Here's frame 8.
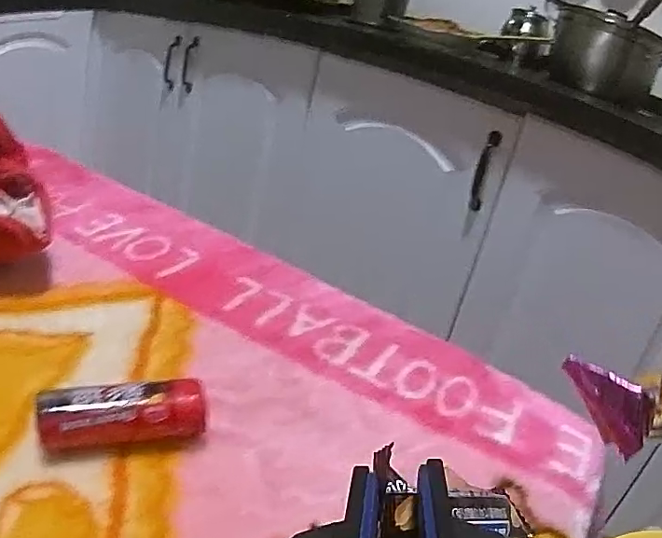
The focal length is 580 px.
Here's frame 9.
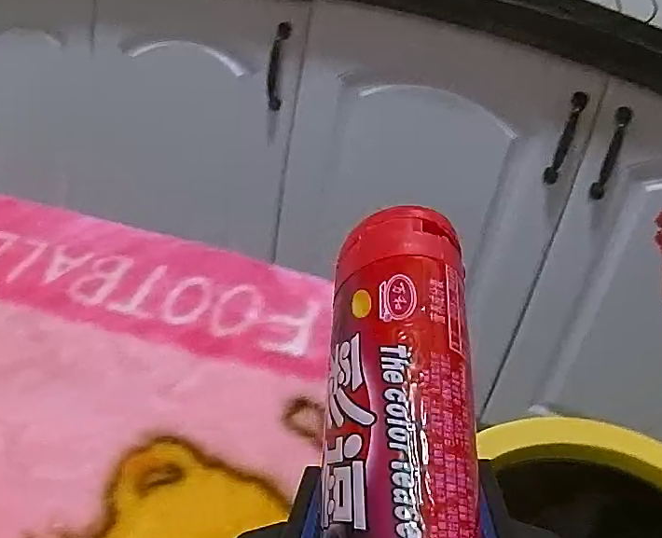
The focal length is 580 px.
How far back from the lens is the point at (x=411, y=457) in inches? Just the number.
3.5
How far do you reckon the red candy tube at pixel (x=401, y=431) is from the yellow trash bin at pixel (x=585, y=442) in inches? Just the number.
11.9
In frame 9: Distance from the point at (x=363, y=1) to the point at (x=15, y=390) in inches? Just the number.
24.5
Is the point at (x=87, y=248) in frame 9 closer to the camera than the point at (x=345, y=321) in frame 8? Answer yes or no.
yes
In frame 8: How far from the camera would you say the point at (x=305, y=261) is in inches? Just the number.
44.7
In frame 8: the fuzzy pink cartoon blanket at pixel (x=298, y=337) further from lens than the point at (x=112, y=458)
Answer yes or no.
yes
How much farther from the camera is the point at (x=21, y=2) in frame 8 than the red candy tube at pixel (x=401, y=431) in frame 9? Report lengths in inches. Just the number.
44.8
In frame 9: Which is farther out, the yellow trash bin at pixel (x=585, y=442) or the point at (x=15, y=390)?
yellow trash bin at pixel (x=585, y=442)
